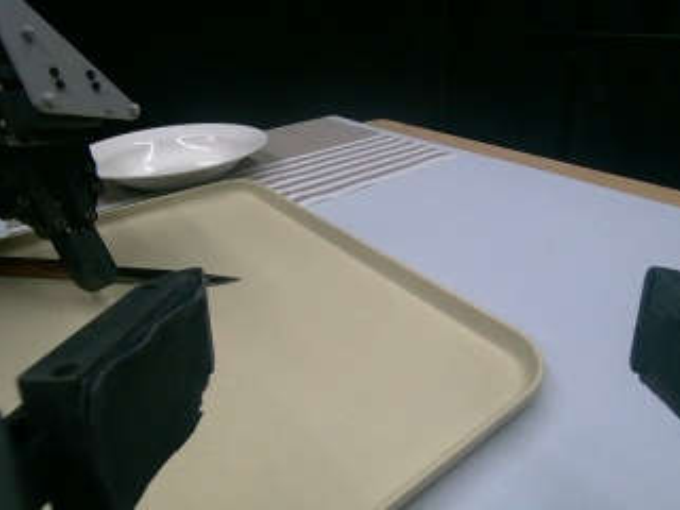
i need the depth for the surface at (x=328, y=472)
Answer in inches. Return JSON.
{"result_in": 7.5}
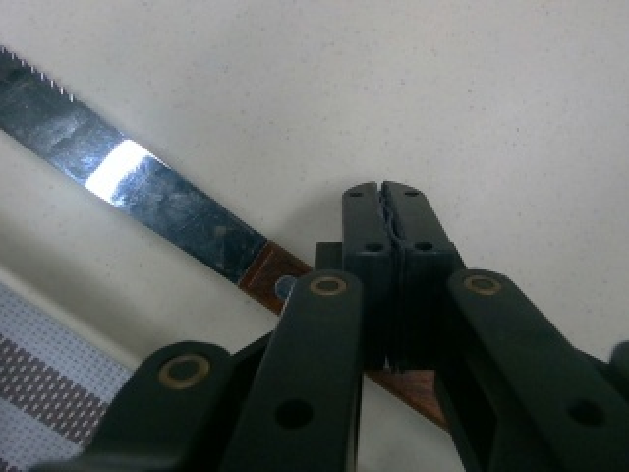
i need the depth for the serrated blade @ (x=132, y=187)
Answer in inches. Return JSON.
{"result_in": 4.1}
